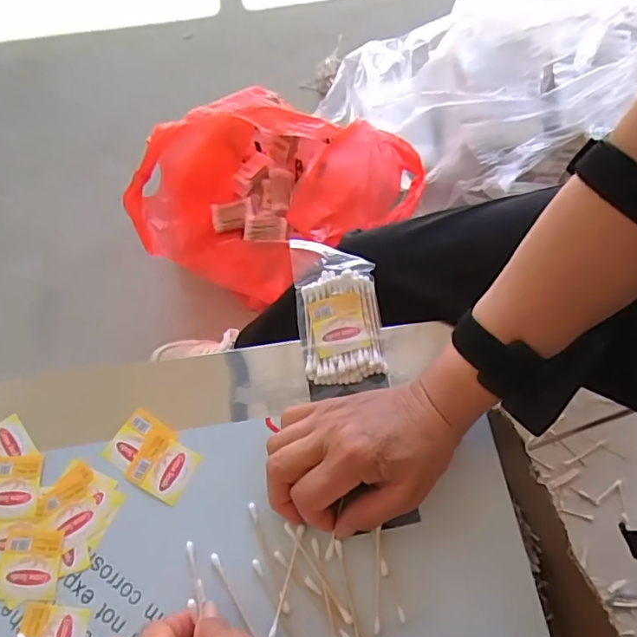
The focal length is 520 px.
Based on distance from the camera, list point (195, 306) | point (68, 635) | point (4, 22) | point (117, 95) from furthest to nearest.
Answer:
point (4, 22) > point (117, 95) > point (195, 306) > point (68, 635)

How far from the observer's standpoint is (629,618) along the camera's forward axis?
0.725 metres

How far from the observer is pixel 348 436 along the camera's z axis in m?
0.323

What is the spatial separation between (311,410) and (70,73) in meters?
1.121

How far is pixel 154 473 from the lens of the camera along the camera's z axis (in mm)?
361

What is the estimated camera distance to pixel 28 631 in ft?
1.042

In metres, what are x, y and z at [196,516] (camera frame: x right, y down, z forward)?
(-0.084, 0.136, 0.351)

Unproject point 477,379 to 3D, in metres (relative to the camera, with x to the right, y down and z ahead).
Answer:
(0.097, 0.037, 0.323)

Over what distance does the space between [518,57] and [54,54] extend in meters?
0.958

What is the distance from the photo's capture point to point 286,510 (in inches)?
13.45

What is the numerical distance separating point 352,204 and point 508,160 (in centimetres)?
22.8

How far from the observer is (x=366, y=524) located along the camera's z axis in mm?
333

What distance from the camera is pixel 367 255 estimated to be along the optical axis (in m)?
0.420

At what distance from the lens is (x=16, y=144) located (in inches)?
45.95

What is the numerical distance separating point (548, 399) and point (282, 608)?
219 mm

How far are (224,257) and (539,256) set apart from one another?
1.892 ft

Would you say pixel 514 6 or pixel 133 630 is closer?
pixel 133 630

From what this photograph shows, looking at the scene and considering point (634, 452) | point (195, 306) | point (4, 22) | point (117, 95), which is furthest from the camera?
point (4, 22)

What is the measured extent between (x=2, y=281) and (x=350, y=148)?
27.38 inches

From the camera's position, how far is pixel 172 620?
30.1 cm

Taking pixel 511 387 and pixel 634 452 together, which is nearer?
pixel 511 387

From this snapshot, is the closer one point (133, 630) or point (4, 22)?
point (133, 630)

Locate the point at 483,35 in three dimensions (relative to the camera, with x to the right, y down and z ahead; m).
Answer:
(0.224, -0.386, 0.754)
